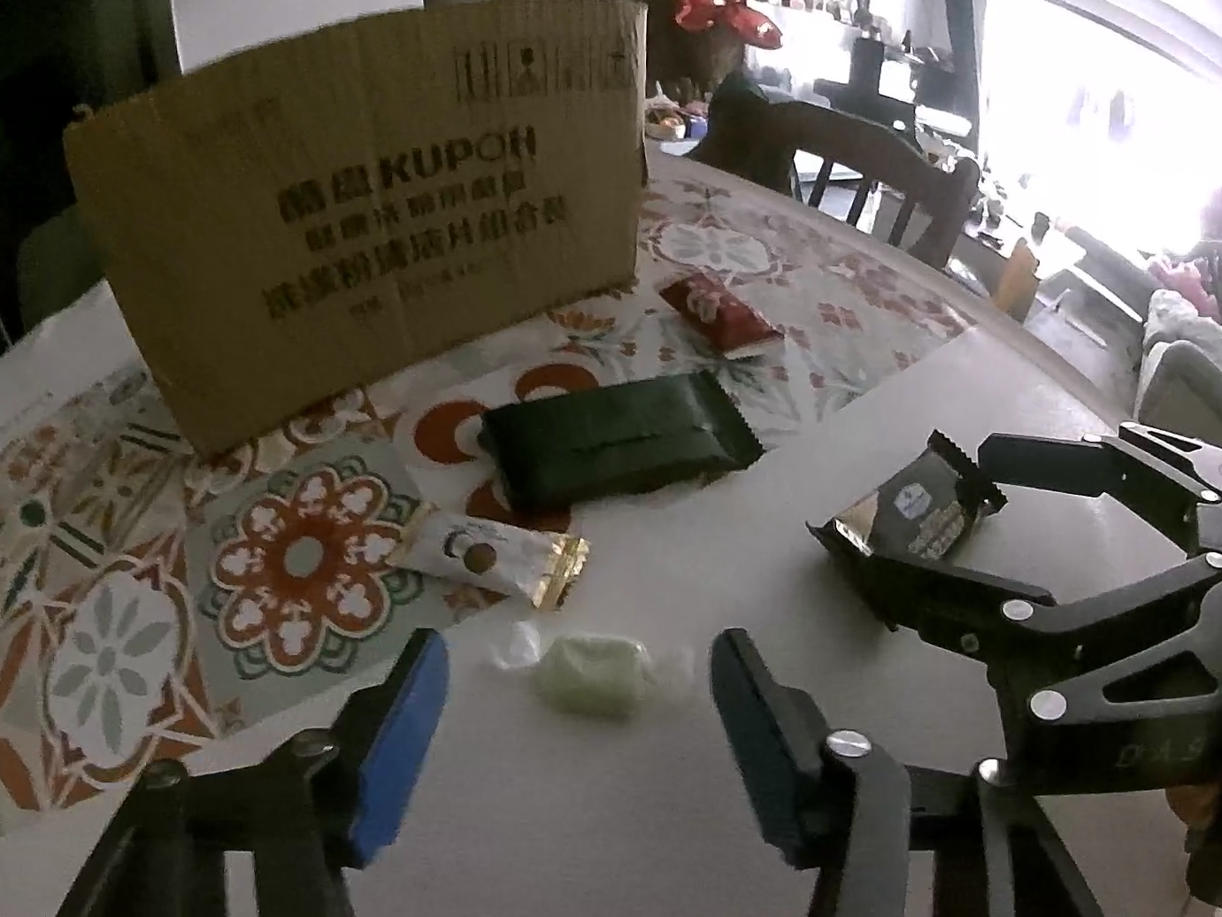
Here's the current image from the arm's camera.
Horizontal position check: is the red packet at x=710, y=307 right or left of the black cheese cracker packet at x=941, y=495 in the image?
Left
left or right: which way does the dark green packet at x=646, y=435 go to reach the black cheese cracker packet at x=941, y=495?
Right
For moving the cardboard box at x=326, y=207 to the dark green packet at x=646, y=435, state the direction in the image: up or down.
Down
With respect to the black cheese cracker packet at x=941, y=495, does the red packet at x=710, y=307 appear down or up in the frame?
Up
